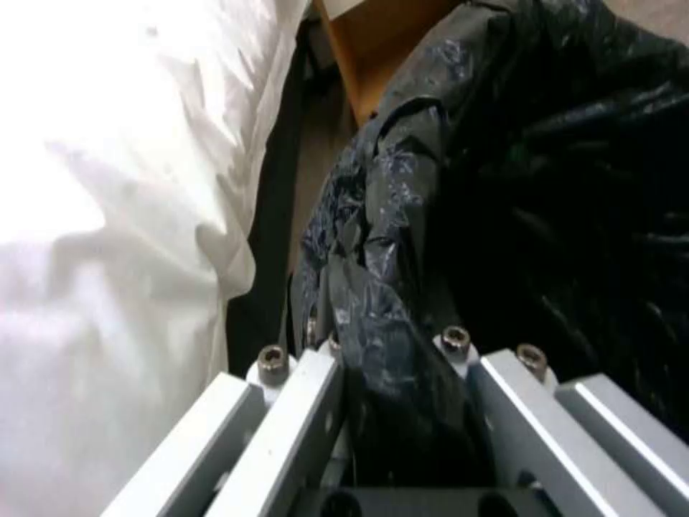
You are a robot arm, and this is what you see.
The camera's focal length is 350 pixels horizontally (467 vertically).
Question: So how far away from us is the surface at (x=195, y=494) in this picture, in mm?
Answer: Estimated at 69 mm.

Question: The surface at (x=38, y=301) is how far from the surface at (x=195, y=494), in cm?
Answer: It's about 16.5 cm.

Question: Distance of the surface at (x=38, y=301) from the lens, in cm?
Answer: It's about 17.6 cm away.

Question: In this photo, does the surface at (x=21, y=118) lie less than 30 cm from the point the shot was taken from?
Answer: yep

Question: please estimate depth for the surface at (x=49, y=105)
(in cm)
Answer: 22.6 cm.

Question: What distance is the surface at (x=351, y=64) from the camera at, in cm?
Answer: 100.5 cm from the camera.

